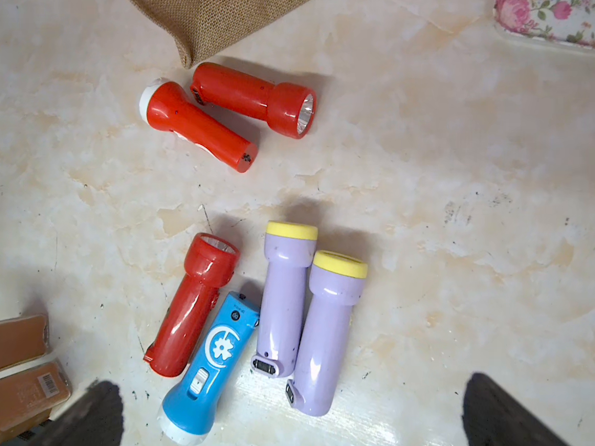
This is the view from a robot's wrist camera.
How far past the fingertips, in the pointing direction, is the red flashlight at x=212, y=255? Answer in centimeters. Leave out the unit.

19.1

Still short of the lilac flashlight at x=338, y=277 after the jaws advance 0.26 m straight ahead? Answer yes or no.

No

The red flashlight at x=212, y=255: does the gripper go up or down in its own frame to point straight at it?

down

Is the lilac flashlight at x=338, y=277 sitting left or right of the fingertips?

right

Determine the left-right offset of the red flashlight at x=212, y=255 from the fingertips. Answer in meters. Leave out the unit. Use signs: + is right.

-0.072

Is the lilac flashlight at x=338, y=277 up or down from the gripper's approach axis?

down

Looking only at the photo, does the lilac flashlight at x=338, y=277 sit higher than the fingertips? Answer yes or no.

Yes

